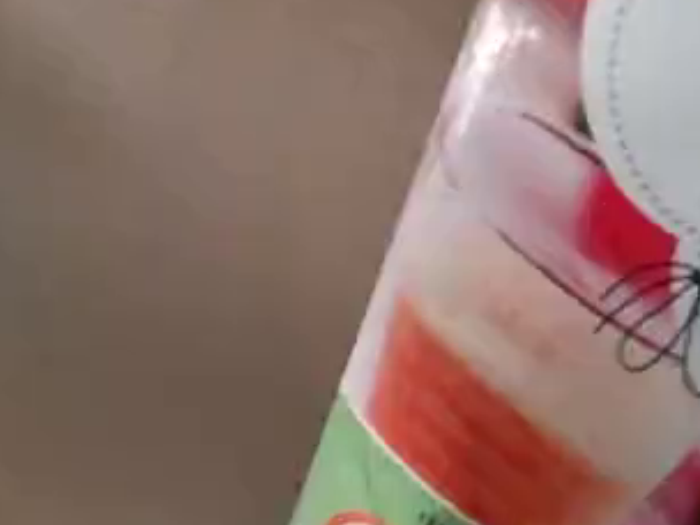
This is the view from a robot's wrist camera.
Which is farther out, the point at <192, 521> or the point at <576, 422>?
point at <192, 521>
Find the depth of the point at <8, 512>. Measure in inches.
16.9
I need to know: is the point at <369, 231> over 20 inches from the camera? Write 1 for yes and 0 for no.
0
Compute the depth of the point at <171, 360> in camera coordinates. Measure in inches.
11.9
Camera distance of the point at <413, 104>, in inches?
8.1
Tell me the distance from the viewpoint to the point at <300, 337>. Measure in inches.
10.0
